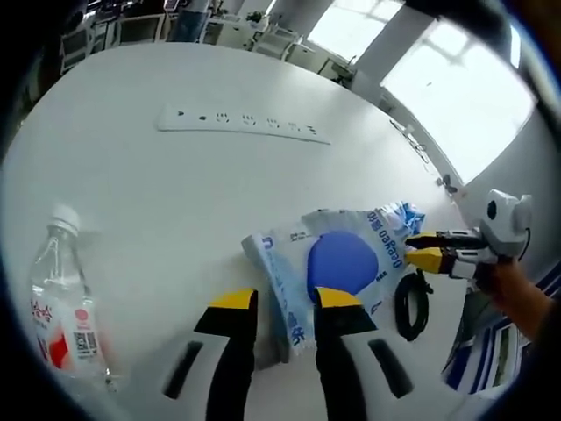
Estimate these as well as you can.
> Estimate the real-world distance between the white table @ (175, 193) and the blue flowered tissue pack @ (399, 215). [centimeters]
Approx. 34.0 centimeters
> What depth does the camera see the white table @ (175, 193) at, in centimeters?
Approx. 14.9 centimeters
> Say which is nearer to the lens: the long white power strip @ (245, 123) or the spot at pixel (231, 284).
The spot at pixel (231, 284)
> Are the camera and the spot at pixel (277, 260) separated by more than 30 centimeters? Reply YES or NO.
NO
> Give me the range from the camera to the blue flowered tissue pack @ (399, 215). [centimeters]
Approx. 29.0 centimeters
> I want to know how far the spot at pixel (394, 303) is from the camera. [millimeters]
Approx. 198 millimeters
